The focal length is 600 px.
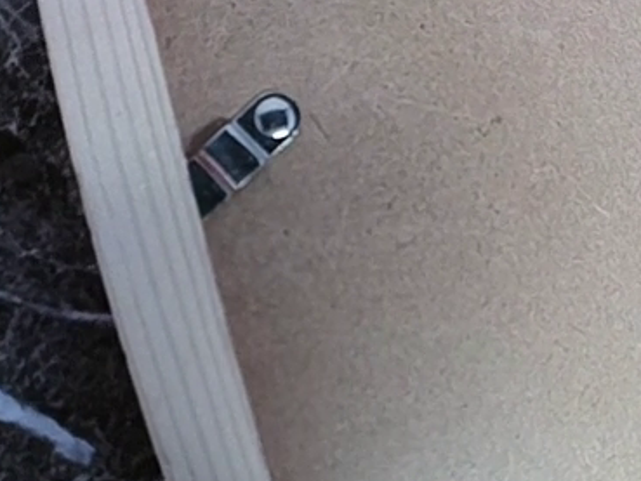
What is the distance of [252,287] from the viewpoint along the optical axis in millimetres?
95

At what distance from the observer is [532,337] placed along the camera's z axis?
0.352 ft

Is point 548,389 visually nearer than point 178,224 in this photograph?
No

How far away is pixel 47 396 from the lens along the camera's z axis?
0.087 meters

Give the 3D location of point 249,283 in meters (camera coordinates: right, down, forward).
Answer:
(-0.011, 0.007, 0.095)

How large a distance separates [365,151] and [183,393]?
49 mm

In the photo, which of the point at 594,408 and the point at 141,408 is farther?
the point at 594,408

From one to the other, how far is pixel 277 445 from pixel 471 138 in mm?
63

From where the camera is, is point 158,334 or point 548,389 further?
point 548,389

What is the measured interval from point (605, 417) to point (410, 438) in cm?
4.6

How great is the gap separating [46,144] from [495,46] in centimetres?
8.1

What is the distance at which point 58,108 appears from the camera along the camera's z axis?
8.7 cm

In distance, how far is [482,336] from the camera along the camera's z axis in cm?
10.5

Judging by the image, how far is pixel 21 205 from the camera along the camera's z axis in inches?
3.38

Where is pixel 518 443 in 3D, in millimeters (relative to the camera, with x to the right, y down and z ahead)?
(39, 39, 107)

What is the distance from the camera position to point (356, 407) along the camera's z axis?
9.9 cm

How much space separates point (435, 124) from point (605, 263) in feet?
0.150

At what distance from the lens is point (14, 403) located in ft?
0.281

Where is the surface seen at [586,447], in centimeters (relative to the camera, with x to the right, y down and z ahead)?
(5.7, 4.2, 11.1)

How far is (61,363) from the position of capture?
0.289 ft

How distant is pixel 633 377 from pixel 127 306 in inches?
4.03
